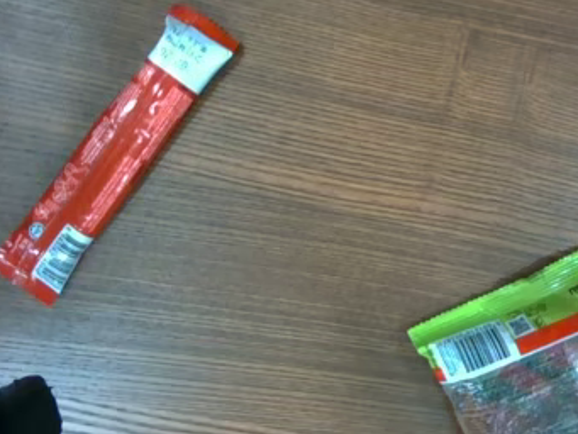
depth to the surface at (x=38, y=229) (metres): 0.261
Distance (the surface at (x=38, y=229), the surface at (x=473, y=285)) (metres): 0.213
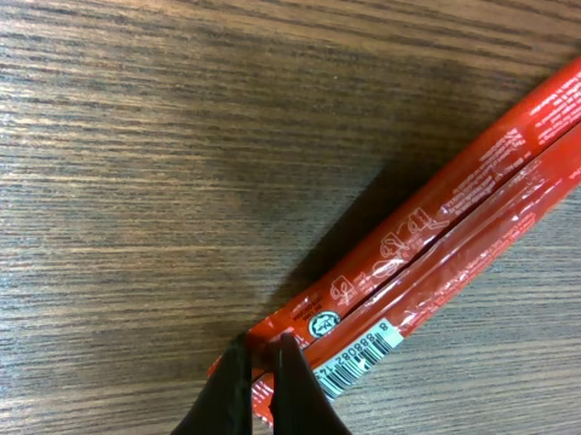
depth to the surface at (x=268, y=61) (metres): 0.081
Distance (the surface at (x=268, y=61), the surface at (x=413, y=21)) (metres): 0.036
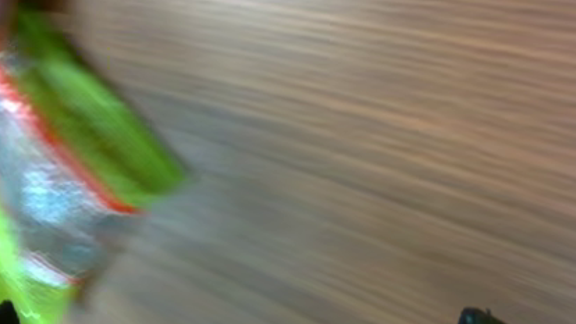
depth to the surface at (x=21, y=138) (metres): 0.191
Distance (the surface at (x=121, y=200), the surface at (x=21, y=138)) (metres): 0.057
